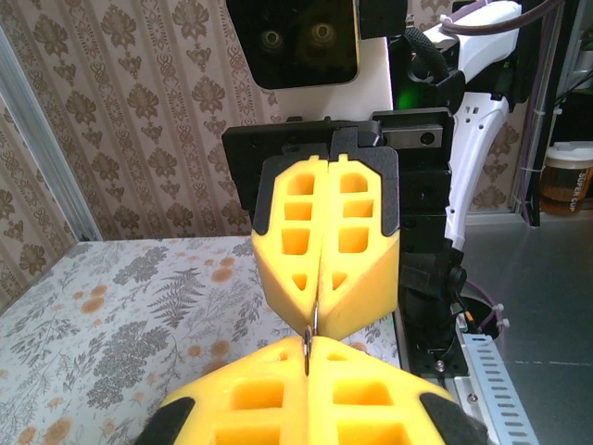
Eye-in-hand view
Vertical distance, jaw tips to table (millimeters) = 349
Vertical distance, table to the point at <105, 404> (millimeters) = 0
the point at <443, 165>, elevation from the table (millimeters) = 358
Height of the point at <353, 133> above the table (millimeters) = 379
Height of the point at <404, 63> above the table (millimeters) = 385
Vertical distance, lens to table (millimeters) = 427
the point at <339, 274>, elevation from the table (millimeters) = 354
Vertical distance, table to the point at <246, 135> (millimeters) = 380
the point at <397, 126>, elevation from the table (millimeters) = 376
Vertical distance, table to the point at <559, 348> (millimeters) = 0
